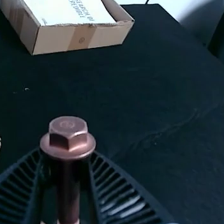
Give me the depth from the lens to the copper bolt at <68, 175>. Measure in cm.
about 11.6 cm
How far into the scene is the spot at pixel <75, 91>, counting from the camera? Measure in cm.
about 39.5 cm
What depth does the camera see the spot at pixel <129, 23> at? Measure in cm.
about 48.9 cm
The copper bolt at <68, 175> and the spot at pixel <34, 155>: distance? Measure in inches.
about 0.6 in
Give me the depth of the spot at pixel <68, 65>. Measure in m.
about 0.425 m
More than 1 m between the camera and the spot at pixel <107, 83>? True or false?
false
